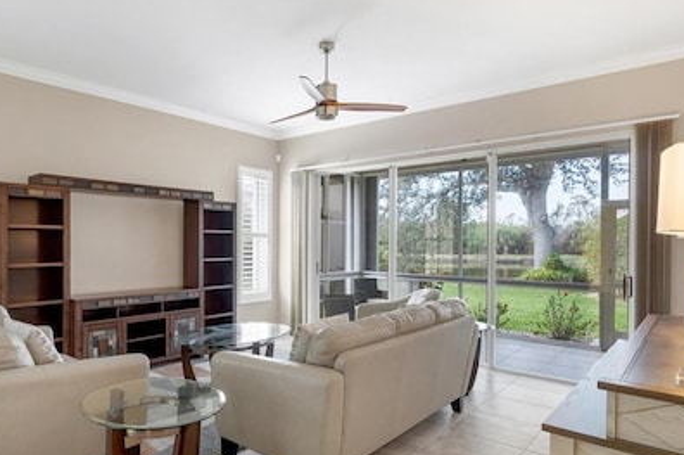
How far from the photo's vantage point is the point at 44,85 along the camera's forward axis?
4176mm

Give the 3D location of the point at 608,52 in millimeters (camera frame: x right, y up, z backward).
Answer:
(2153, 1431, -4453)

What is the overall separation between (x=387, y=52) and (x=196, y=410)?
128 inches

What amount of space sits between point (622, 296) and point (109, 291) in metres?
4.88

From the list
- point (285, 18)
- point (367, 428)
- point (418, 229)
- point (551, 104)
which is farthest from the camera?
point (418, 229)

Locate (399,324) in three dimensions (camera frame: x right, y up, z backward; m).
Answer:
(0.32, -0.58, -2.90)

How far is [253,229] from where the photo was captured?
641cm

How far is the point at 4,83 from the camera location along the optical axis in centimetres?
389

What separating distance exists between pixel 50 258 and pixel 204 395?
2.86m

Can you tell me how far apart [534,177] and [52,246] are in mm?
4732

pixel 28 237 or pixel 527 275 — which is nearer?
pixel 28 237

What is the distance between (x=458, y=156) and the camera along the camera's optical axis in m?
5.47

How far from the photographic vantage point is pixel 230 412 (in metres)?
2.65

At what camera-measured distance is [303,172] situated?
657 cm

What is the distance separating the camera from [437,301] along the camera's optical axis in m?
3.46

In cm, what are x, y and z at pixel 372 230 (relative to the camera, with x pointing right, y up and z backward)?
(34, -6, -631)

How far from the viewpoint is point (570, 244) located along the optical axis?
16.2ft

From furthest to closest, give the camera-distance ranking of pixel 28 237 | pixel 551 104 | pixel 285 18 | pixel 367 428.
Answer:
pixel 551 104, pixel 28 237, pixel 285 18, pixel 367 428

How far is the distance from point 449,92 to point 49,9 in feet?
12.5

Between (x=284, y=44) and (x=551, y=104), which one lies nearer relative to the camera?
(x=284, y=44)

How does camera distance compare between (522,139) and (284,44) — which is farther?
(522,139)

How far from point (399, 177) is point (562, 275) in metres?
2.02

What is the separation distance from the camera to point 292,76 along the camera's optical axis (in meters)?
4.58
